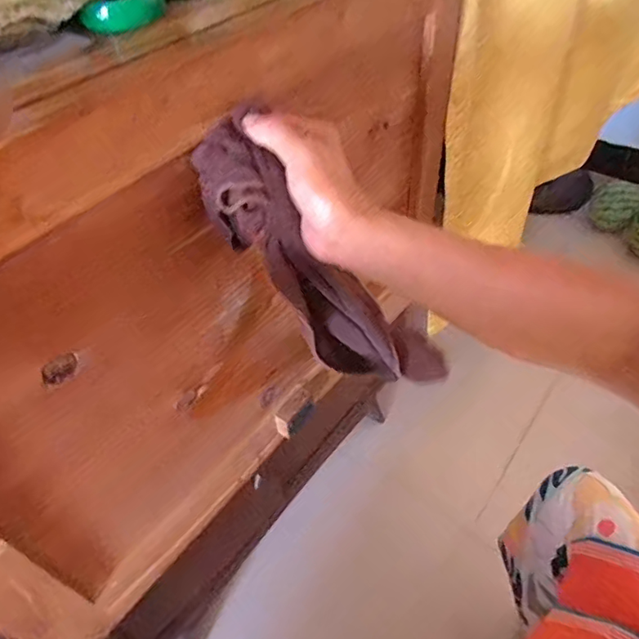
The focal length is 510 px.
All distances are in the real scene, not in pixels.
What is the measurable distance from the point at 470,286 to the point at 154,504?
0.412 metres

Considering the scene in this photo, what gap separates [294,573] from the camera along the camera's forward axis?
3.597ft

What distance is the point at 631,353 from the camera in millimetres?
315

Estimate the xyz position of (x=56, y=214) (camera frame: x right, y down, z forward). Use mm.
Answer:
(-159, -64, 308)

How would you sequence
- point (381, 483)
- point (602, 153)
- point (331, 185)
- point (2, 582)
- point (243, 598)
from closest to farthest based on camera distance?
point (331, 185) → point (2, 582) → point (243, 598) → point (381, 483) → point (602, 153)

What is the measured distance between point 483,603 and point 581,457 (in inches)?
15.23

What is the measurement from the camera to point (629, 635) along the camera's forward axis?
1.625ft

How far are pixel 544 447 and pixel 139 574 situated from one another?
901 mm

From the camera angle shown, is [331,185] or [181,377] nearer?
[331,185]

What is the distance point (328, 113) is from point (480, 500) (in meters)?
0.999

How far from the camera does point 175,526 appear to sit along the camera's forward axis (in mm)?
589

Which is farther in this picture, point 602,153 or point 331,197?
point 602,153

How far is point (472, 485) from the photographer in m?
1.177

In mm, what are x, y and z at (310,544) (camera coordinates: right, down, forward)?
(-21, 505, 1137)

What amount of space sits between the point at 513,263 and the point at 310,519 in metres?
0.971

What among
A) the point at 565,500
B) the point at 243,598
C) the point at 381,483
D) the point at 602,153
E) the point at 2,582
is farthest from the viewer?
the point at 602,153

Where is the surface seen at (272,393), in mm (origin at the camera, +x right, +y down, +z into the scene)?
(-60, 94, 646)

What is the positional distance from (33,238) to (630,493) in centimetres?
118.1

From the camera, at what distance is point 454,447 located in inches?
47.00

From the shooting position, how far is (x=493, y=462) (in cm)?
116.9

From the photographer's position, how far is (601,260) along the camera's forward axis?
1.697m

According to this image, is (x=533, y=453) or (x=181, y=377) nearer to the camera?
(x=181, y=377)

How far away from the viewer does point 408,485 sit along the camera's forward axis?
119.9 cm
